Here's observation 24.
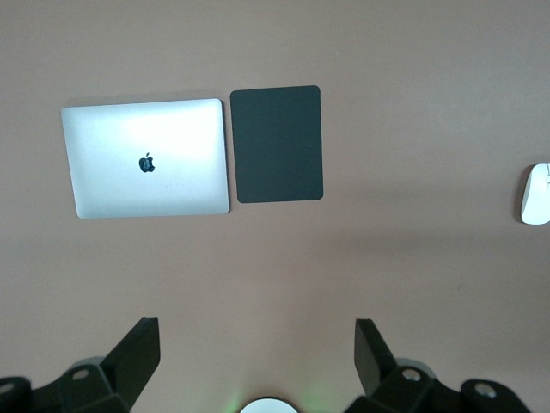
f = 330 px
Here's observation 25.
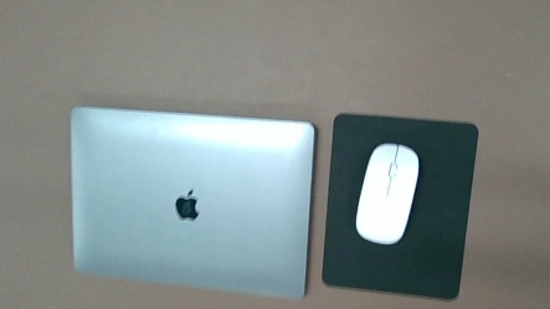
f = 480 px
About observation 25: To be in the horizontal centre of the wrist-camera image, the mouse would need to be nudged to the left.
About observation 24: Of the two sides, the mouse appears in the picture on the right.
